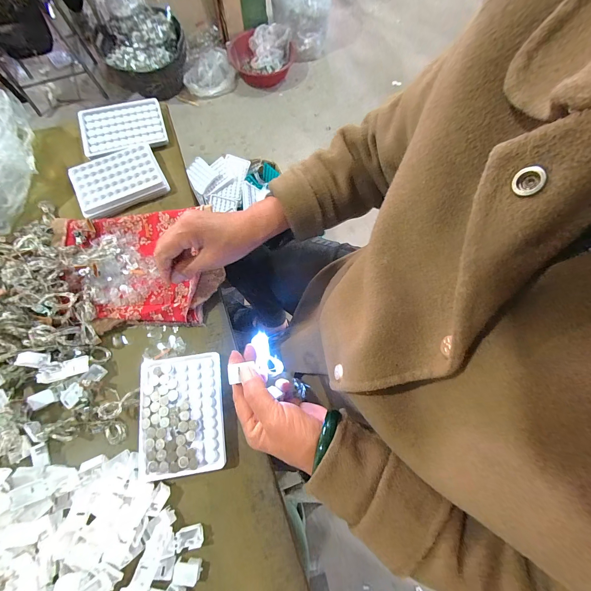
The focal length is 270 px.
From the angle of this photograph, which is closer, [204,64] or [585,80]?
[585,80]

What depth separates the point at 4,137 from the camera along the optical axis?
14.52 inches

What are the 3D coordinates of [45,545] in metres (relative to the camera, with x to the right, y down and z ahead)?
(-0.245, 0.245, 0.263)

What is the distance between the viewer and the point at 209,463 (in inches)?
11.95

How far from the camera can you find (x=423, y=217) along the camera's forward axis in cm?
18.7

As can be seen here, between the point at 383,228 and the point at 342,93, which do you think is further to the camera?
the point at 342,93

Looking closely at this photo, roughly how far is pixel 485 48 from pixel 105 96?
72.40 inches

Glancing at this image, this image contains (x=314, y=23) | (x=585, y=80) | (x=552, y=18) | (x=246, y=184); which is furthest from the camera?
(x=314, y=23)

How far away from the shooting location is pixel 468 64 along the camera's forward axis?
154 millimetres

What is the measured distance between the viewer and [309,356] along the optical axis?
1.286 ft

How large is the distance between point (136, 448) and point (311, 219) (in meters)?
0.343

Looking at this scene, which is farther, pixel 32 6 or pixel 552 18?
pixel 32 6

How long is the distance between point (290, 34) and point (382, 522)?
76.34 inches

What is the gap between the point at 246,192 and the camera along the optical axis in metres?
0.927

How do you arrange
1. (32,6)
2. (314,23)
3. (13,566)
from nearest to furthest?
(13,566) → (32,6) → (314,23)

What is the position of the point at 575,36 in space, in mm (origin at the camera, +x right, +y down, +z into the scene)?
(128, -118, 122)

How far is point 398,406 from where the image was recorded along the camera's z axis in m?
0.226

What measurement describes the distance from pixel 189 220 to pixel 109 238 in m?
0.173

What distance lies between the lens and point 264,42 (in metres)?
1.419

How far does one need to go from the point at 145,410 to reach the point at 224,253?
0.206 m

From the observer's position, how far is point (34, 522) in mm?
269

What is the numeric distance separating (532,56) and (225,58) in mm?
1806

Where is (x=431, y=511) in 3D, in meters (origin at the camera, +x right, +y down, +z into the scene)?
(0.107, 0.170, 0.211)
